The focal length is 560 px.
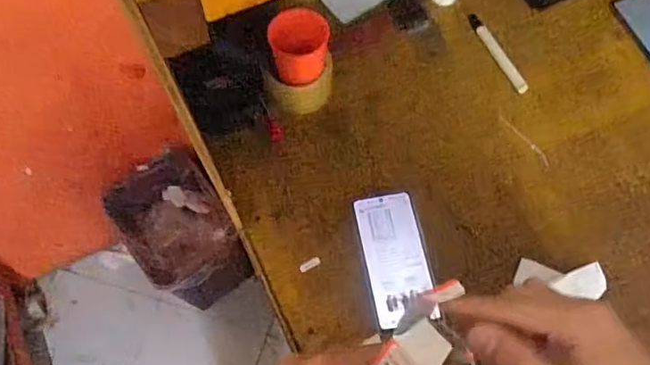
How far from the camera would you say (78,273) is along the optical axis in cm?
149.8

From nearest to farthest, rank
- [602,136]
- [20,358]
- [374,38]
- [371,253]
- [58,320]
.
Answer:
1. [371,253]
2. [602,136]
3. [374,38]
4. [20,358]
5. [58,320]

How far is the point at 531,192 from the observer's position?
0.708 metres

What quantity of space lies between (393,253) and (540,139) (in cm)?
25.8

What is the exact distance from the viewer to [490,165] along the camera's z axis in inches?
28.78

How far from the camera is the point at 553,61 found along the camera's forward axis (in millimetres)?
801

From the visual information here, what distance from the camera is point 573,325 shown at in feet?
1.005

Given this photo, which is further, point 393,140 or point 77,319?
point 77,319

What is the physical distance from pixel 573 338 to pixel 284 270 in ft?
1.332

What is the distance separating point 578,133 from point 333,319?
406 mm

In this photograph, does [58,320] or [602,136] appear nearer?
[602,136]

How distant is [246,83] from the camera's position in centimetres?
72.7

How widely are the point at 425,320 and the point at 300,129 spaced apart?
432 millimetres

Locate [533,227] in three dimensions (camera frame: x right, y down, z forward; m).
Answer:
(0.257, 0.055, 0.690)

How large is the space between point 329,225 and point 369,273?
83 mm

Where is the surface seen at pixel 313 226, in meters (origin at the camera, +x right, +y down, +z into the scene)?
(-0.014, 0.054, 0.698)

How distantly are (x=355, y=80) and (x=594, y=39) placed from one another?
35.0cm

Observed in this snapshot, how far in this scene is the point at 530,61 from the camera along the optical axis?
799 mm

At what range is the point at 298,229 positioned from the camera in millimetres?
692

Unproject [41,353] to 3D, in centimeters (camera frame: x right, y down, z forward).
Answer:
(-71.0, 42.9, 141.4)

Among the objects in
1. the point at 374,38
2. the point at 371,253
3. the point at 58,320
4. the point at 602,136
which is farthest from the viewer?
the point at 58,320

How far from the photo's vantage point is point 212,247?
1346mm

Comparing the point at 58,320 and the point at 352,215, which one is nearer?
the point at 352,215
